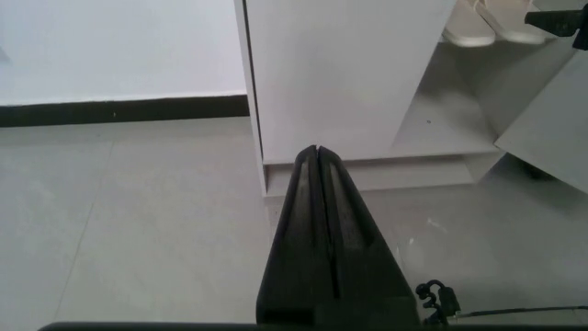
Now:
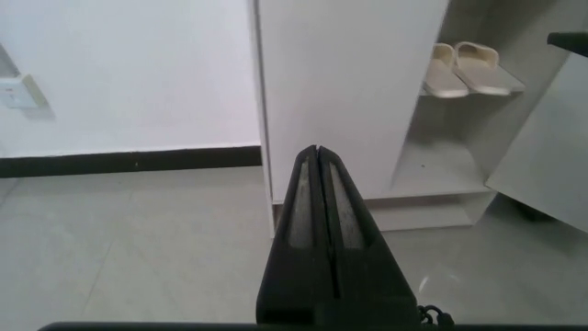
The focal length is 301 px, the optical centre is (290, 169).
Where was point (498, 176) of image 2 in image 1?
[509, 137]
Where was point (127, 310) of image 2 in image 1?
[114, 271]
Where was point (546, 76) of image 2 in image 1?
out of view
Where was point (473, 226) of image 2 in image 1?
[475, 184]
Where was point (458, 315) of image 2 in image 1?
[453, 276]
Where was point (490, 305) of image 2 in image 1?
[483, 266]
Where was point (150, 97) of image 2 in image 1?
[119, 38]
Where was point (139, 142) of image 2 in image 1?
[113, 91]
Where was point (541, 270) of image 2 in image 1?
[538, 231]
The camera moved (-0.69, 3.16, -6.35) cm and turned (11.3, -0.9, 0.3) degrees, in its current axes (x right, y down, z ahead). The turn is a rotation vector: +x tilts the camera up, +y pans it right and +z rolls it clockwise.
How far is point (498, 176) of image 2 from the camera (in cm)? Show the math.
In image 1: (509, 137)
Lens distortion: too large to triangulate
Depth by eye ≈ 64.8 cm
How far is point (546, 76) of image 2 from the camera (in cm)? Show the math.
In image 1: out of view, so can't triangulate
Depth by eye ≈ 50.8 cm
